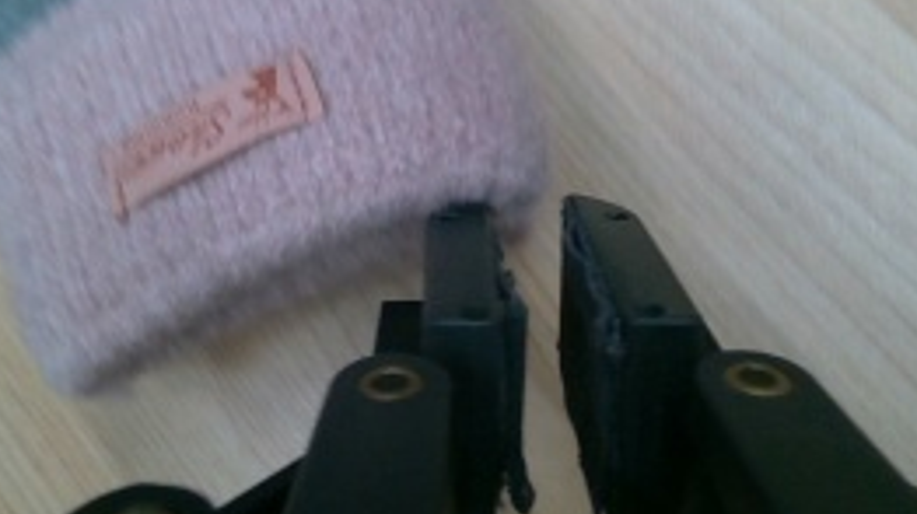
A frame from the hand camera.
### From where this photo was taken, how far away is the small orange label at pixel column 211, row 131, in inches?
roughly 4.0 in

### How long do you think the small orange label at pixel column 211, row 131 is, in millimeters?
roughly 31 mm

